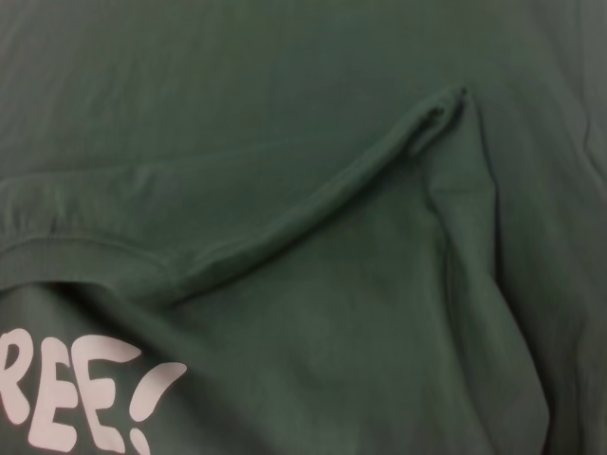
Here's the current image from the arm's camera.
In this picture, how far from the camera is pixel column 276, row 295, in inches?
Roughly 10.2 inches from the viewpoint.
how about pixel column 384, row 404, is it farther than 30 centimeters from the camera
no
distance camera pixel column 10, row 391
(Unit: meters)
It's roughly 0.300 meters from the lens.
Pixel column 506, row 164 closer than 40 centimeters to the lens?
yes
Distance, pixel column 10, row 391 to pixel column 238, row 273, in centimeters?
Straight line: 13.9 centimeters.
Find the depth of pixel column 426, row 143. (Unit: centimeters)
Close to 25.8 centimeters.
